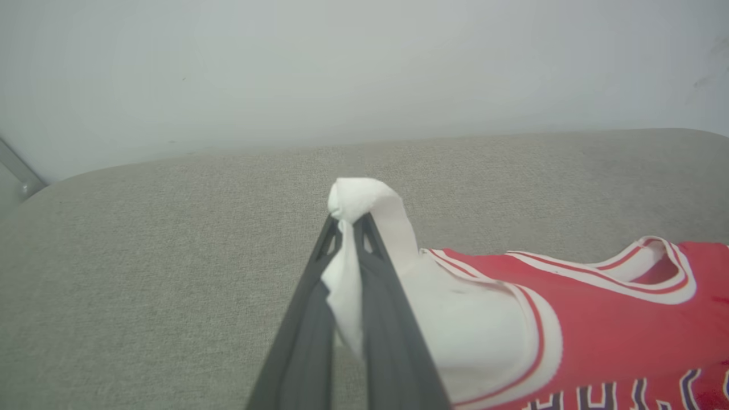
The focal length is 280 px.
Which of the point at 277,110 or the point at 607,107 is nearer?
the point at 277,110

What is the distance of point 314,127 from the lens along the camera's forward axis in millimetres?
512

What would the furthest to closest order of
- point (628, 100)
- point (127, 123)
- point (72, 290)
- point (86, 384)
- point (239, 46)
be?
point (628, 100), point (127, 123), point (239, 46), point (72, 290), point (86, 384)

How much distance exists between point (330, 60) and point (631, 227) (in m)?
0.435

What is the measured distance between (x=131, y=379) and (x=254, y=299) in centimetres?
8.8

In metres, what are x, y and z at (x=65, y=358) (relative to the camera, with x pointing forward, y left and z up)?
(0.179, 0.206, -0.113)

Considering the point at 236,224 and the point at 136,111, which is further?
the point at 136,111

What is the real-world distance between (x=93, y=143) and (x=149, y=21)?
26.0cm

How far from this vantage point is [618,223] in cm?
26.8

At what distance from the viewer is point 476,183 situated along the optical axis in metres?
0.310

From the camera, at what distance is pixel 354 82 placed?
1.526 ft

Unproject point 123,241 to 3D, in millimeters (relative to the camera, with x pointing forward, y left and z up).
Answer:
(252, 221, -42)

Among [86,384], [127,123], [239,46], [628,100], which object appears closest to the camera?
[86,384]

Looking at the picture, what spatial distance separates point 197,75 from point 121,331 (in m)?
0.376

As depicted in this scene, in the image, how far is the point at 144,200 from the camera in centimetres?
29.4

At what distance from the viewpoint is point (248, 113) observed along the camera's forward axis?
0.477 metres

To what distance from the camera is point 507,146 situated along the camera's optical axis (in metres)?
0.380

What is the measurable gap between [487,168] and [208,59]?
424mm

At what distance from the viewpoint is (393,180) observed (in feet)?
1.027

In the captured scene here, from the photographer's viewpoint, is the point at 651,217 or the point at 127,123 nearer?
the point at 651,217

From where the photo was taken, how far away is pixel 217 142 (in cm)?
50.8

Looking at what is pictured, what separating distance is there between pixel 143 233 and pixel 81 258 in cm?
5.3

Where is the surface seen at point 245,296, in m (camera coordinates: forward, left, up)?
(0.211, 0.089, -0.077)
